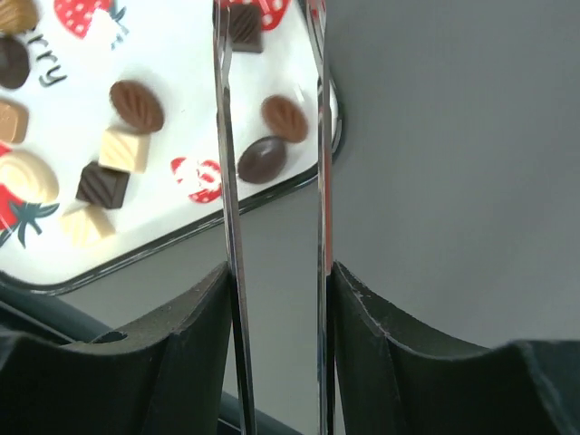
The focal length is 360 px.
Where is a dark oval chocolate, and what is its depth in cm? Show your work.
Pixel: (260, 163)
Endpoints: (244, 180), (283, 141)
Span in pixels = sqrt((283 - 244)^2 + (180 - 141)^2) = 55 px
Actual span ≈ 3.6 cm
Depth = focal length * actual span / span in pixels = 360 * 3.6 / 55 = 23.6 cm
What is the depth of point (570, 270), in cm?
28.3
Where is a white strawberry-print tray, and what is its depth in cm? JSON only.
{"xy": [87, 44], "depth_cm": 22.0}
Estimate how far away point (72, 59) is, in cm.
22.2
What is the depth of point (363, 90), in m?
0.239
